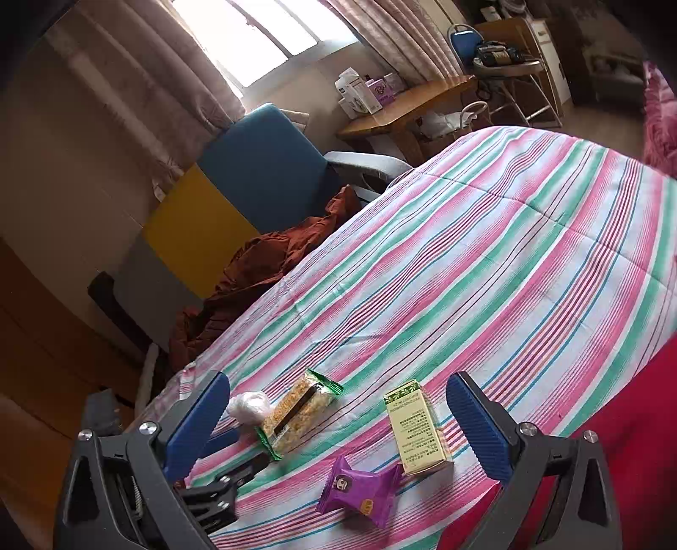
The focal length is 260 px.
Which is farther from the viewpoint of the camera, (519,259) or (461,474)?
(519,259)

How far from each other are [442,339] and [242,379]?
0.309 meters

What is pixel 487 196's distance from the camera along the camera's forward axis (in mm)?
307

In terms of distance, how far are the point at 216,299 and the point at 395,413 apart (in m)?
0.564

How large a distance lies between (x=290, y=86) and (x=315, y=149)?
1.615 feet

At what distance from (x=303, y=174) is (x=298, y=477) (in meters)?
0.949

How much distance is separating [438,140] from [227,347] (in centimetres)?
95.0

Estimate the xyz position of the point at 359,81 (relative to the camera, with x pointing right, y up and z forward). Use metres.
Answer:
(0.099, 0.930, 0.841)

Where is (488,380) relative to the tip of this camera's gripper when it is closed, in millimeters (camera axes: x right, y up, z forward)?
(126, -34, 55)

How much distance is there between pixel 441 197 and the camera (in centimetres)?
36.8

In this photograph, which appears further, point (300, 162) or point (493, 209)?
point (300, 162)

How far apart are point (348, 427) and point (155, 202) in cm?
133.2

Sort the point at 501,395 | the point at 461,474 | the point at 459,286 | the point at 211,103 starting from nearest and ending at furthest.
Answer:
the point at 461,474, the point at 501,395, the point at 459,286, the point at 211,103

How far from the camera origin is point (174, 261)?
3.045ft

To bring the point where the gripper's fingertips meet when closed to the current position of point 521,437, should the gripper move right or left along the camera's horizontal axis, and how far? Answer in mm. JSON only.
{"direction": "right", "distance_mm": 57}

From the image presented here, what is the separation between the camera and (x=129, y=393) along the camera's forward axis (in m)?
1.098

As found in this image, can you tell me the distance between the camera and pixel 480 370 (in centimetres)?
19.4

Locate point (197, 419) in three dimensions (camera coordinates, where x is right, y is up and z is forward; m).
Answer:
(-0.051, -0.045, 0.077)

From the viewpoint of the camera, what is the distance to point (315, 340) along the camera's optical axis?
346 millimetres

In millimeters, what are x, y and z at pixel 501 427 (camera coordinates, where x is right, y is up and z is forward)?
(54, -43, 65)

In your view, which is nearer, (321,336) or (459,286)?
(459,286)

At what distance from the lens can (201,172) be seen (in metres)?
0.837

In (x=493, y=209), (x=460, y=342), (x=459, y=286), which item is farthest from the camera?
(x=493, y=209)

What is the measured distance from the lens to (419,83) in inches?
38.03

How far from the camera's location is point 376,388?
0.247 m

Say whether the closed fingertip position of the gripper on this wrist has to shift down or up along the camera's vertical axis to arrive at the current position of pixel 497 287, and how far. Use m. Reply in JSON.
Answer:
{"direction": "up", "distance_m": 0.046}

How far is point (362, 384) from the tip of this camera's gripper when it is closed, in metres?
0.145
